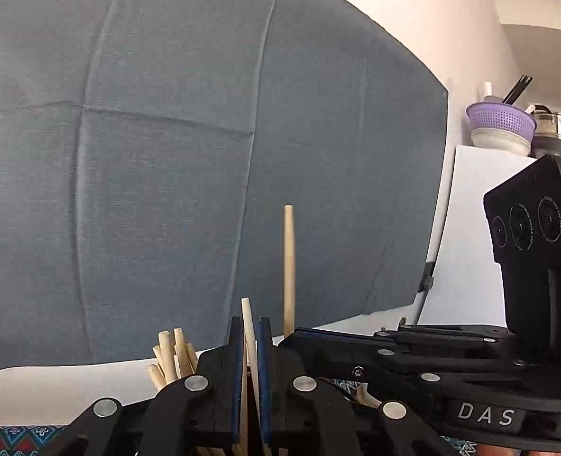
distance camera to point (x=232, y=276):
39 cm
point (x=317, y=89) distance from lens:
40 cm
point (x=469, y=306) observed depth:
69 cm
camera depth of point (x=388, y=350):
11 cm
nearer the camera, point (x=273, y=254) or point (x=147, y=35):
point (x=147, y=35)
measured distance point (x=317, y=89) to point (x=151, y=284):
36 cm
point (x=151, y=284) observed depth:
32 cm
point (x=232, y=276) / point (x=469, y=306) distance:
70 cm
